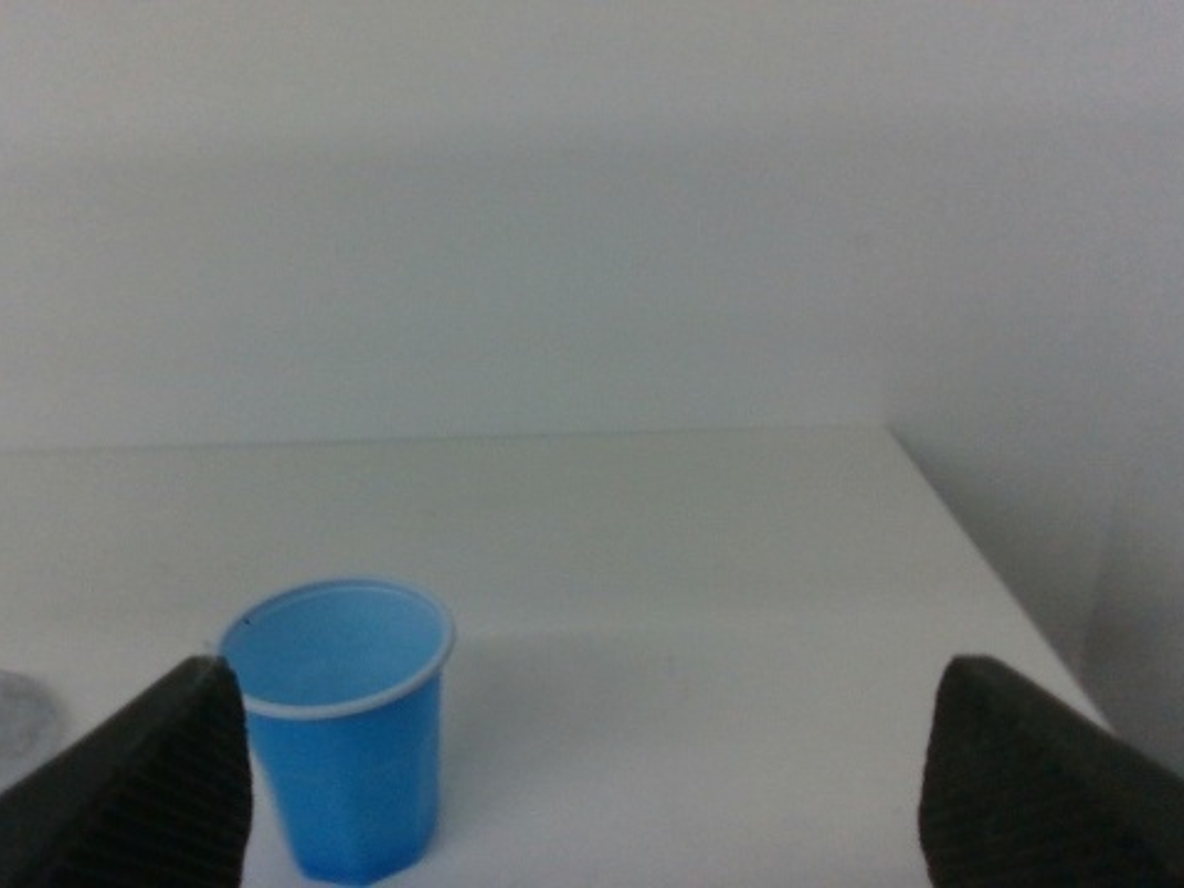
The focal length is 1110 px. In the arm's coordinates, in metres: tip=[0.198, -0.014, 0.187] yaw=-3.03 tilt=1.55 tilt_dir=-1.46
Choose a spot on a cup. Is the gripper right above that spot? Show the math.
Cup: pixel (339, 728)
Spot straight below the gripper: below the image
Offset right in the image ~ -0.063 m
Offset up in the image ~ 0.161 m
Image right, in the arm's axes = (cos(yaw), sin(yaw)) = (cos(-3.03), sin(-3.03)) = (-0.994, -0.111)
Image up, in the arm's axes = (-sin(yaw), cos(yaw)) = (0.111, -0.994)
Move = offset right * image right + offset up * image up = -0.063 * (-0.994, -0.111) + 0.161 * (0.111, -0.994) = (0.080, -0.153) m
Target = tip + move = (0.198, -0.014) + (0.080, -0.153) = (0.278, -0.167) m
Length of the move = sqrt(0.080**2 + (-0.153)**2) = 0.173 m
Lined up (within 0.02 m)? 0.173 >= 0.02, so no
